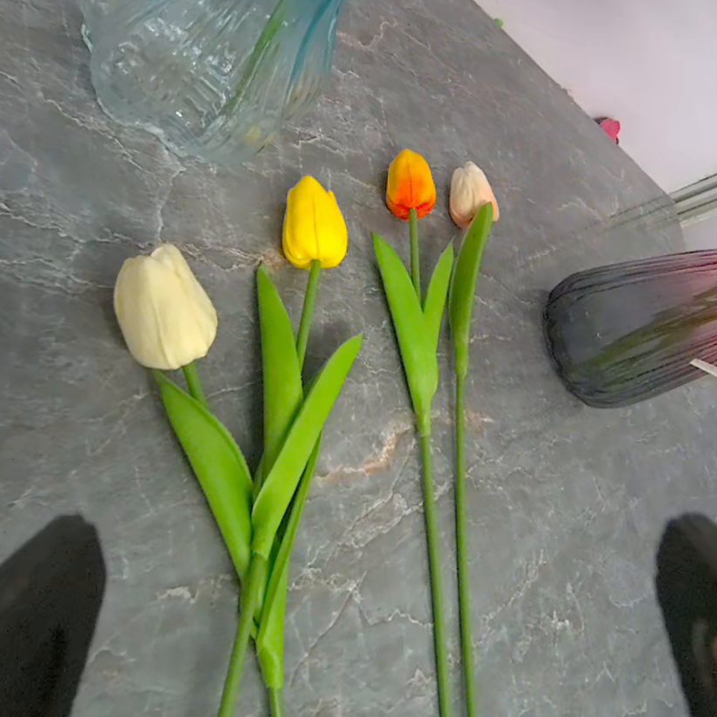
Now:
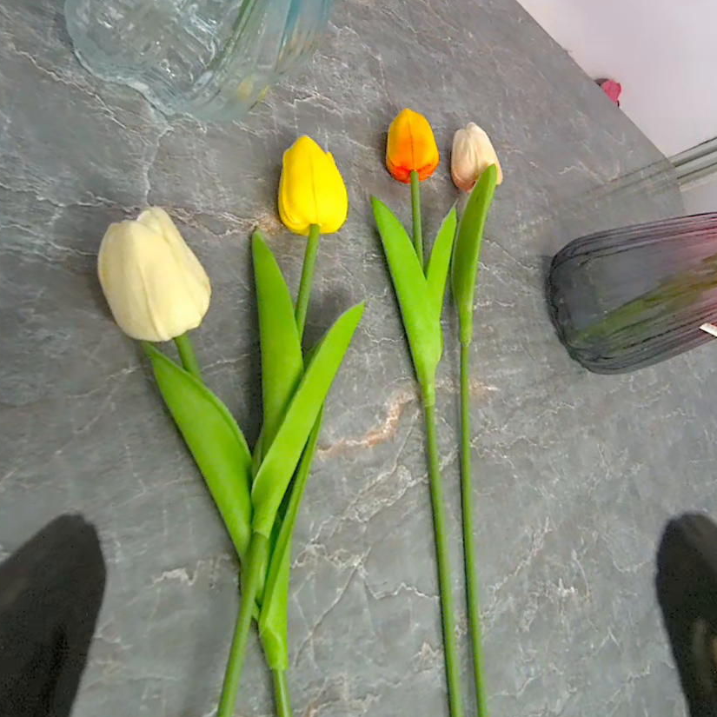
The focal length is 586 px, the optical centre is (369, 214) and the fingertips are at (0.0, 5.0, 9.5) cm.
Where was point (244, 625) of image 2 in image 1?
[242, 643]
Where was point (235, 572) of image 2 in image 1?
[234, 592]
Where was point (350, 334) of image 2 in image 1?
[349, 364]
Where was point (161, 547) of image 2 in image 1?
[165, 566]
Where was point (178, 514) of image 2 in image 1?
[182, 535]
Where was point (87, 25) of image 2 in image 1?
[110, 77]
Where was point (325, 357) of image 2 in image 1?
[324, 386]
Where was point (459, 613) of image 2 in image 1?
[452, 641]
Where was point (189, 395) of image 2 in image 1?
[195, 420]
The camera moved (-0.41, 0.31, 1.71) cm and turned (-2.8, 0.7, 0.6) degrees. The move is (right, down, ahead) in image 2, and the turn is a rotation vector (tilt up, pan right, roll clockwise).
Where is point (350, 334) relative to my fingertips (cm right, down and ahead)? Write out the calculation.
Same point in image 1: (349, 364)
Lens distortion: small
With the camera's turn undone = (349, 364) rotated by (2.8, -0.7, -0.6) degrees = (343, 334)
Shift in x = 343 - 350 = -7 px, too small to triangulate
Depth ≈ 27.9 cm
Right of the camera ≈ -0.9 cm
Down from the camera ≈ 5.3 cm
Offset = (right, down, depth) - fingertips = (-0.9, 5.3, 27.9) - (0.0, 5.0, 9.5) = (-0.9, 0.3, 18.4) cm
Between the fingers? no
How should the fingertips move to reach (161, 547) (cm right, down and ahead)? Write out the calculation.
Same point in image 1: (165, 566)
Lens distortion: small, but non-square pixels can throw off triangulation
Depth ≈ 20.7 cm
Right of the camera ≈ -7.4 cm
Down from the camera ≈ 11.1 cm
Offset = (right, down, depth) - fingertips = (-7.4, 11.1, 20.7) - (0.0, 5.0, 9.5) = (-7.4, 6.1, 11.2) cm
Between the fingers? no
